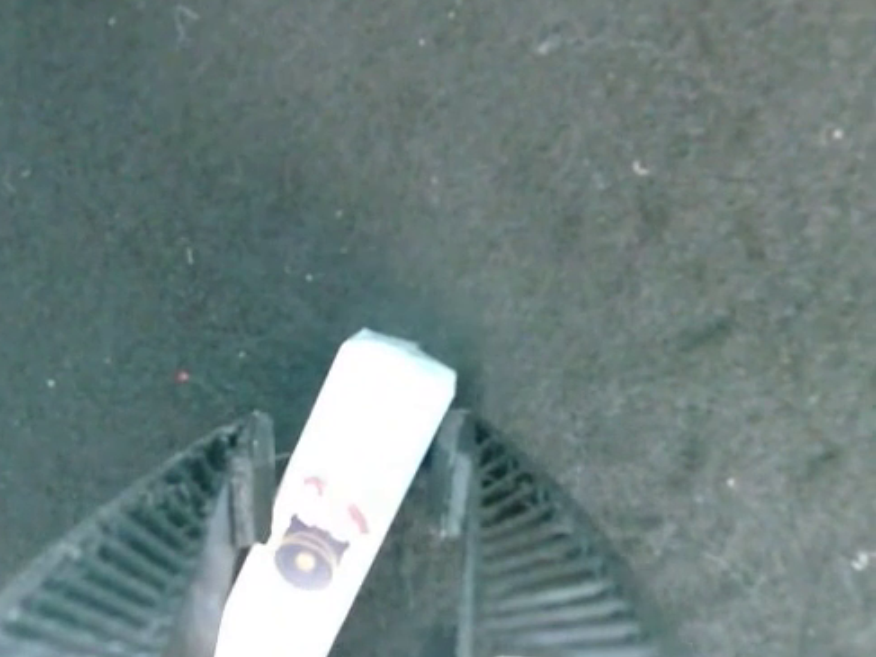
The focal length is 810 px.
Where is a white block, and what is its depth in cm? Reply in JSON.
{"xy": [349, 508], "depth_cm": 12.3}
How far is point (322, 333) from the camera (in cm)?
13.2
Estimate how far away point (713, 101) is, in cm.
11.6
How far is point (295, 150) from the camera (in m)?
0.127
